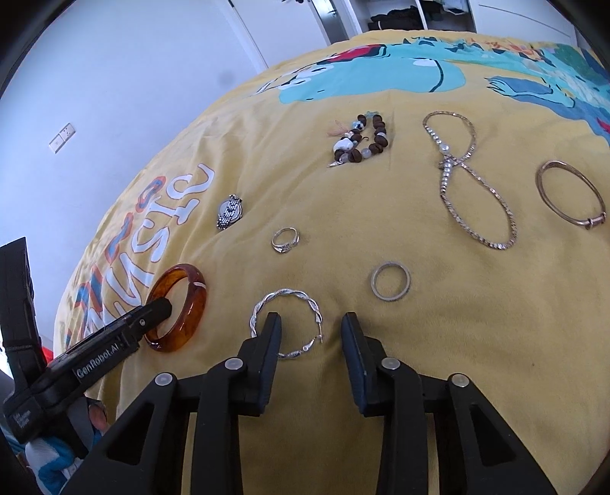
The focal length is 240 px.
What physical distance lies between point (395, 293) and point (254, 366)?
0.232 ft

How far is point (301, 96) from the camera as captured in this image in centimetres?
30.2

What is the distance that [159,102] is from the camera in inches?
42.20

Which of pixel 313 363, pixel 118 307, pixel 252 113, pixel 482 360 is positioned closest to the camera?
pixel 482 360

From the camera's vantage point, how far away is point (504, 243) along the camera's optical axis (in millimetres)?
94

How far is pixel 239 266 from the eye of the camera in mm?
153

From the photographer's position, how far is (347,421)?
80 millimetres

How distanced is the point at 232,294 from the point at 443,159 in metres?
0.171

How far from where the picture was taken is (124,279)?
200mm

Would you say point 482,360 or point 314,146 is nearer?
point 482,360

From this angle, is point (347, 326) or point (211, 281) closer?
point (347, 326)

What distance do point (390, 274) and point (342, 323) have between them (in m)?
0.034

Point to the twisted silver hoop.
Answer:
(288,302)

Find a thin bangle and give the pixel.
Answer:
[570,194]

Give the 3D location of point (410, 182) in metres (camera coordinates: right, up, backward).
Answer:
(0.064, 0.050, -0.136)

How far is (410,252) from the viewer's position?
0.114 metres

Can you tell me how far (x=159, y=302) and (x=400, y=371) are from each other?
0.172 meters

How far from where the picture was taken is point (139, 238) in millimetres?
236

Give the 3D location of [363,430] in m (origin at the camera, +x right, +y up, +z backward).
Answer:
(0.021, -0.070, -0.076)
